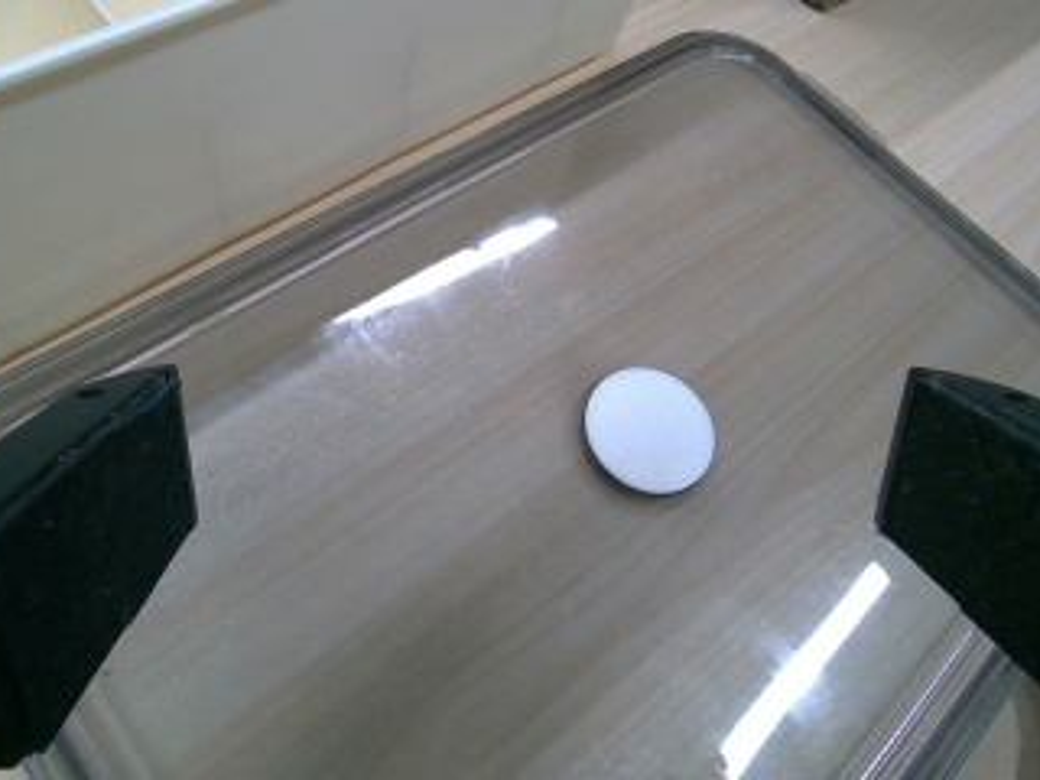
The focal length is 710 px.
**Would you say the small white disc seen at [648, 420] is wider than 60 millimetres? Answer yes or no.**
no

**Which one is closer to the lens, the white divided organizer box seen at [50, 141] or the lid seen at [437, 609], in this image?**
the white divided organizer box

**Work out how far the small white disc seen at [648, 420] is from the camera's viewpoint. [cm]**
about 18.7 centimetres

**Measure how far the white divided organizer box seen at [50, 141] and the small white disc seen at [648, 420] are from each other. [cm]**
about 14.6 centimetres

